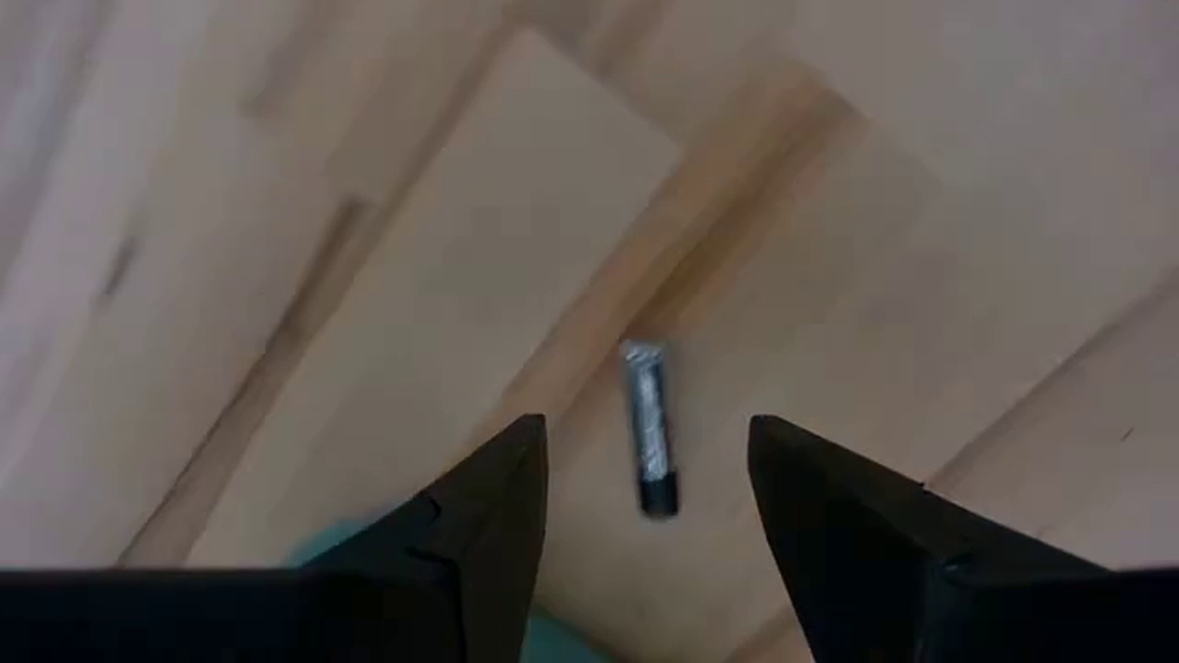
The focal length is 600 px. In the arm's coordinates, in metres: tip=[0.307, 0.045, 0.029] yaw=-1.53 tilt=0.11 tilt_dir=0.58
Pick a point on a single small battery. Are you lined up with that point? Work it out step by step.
Single small battery: at (649, 428)
Spot straight below the gripper: (645, 398)
Gap right in the picture ≈ 0.001 m
Gap up in the picture ≈ -0.007 m
Picture right, in the arm's axes = (cos(yaw), sin(yaw)) = (cos(-1.53), sin(-1.53)) = (0.041, -0.999)
Picture up, in the arm's axes = (-sin(yaw), cos(yaw)) = (0.999, 0.041)
Move = gap right * picture right + gap up * picture up = 0.001 * (0.041, -0.999) + (-0.007) * (0.999, 0.041) = (-0.007, -0.001) m
New position = tip + move = (0.307, 0.045) + (-0.007, -0.001) = (0.300, 0.044) m
Distance to move = sqrt((-0.007)^2 + (-0.001)^2) = 0.007 m
Lined up (within 0.02 m)? 0.007 < 0.02, so yes
